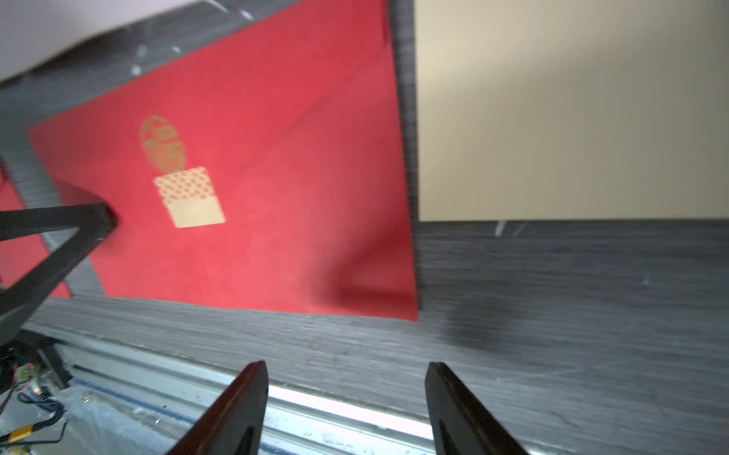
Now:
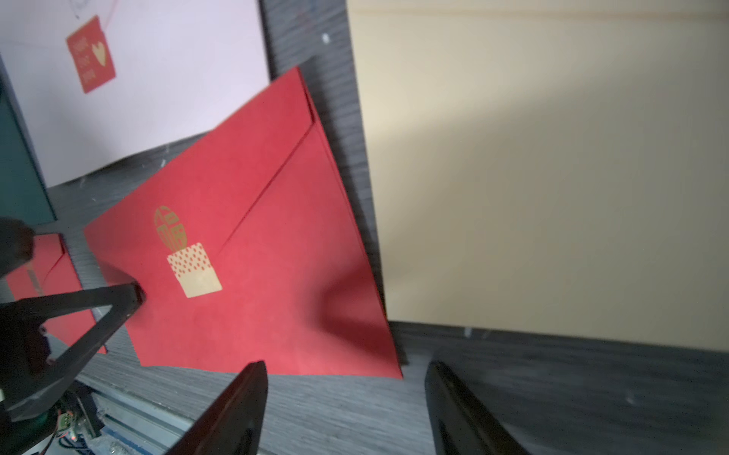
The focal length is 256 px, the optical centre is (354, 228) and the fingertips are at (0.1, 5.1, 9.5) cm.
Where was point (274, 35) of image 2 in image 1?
out of view
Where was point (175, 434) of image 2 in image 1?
[160, 375]
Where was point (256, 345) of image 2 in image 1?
[260, 283]
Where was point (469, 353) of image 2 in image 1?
[496, 253]
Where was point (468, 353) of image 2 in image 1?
[496, 253]
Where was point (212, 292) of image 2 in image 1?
[212, 225]
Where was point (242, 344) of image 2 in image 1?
[243, 282]
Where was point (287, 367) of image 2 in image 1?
[295, 305]
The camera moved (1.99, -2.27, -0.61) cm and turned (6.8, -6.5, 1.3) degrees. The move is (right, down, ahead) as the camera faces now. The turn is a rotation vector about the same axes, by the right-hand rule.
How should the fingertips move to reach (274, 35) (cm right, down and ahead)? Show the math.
Match in image 1: out of view, so can't triangulate
Estimated depth: about 8.2 cm
Right of the camera: about -2.6 cm
Down from the camera: about -5.8 cm
Offset = (right, down, depth) - fingertips = (-2.6, -5.8, 8.2) - (0.1, 5.1, 9.5) = (-2.7, -10.9, -1.3) cm
Between the fingers? no
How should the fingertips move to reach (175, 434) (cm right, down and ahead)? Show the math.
Match in image 1: (160, 375)
Lens distortion: small, but non-square pixels can throw off triangulation
Estimated depth: about 21.2 cm
Right of the camera: about -14.8 cm
Down from the camera: about 16.0 cm
Offset = (right, down, depth) - fingertips = (-14.8, 16.0, 21.2) - (0.1, 5.1, 9.5) = (-14.9, 10.9, 11.7) cm
Between the fingers? no
